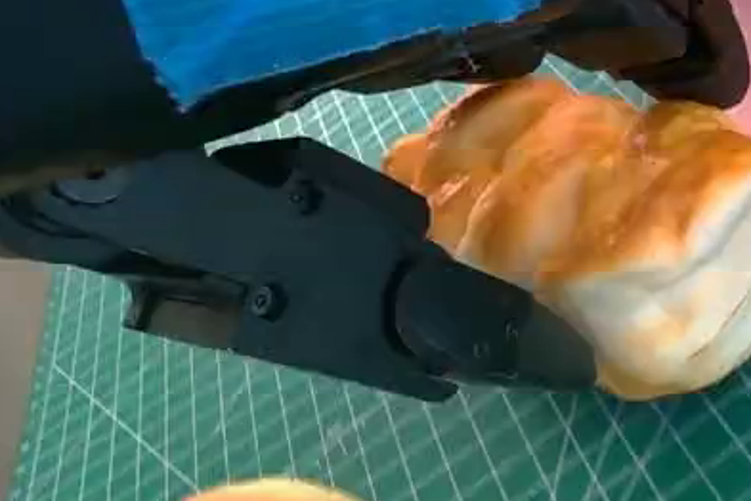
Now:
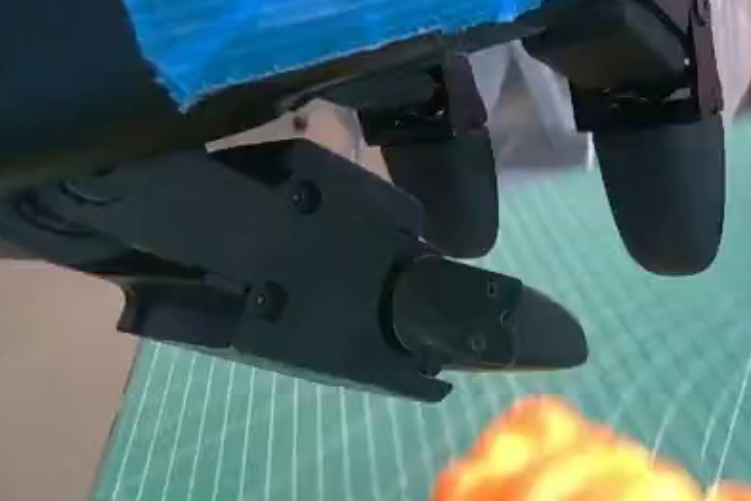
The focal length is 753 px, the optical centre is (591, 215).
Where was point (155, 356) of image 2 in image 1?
hidden
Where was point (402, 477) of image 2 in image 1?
hidden
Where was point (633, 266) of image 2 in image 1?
out of view
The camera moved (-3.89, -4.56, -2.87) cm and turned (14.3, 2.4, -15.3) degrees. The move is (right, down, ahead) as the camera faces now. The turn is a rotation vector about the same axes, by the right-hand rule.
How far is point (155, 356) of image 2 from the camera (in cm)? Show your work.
Match in image 1: hidden, so can't triangulate
Estimated depth ≈ 35.0 cm
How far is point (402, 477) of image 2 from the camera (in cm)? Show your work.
Match in image 1: hidden, so can't triangulate
Estimated depth ≈ 26.6 cm
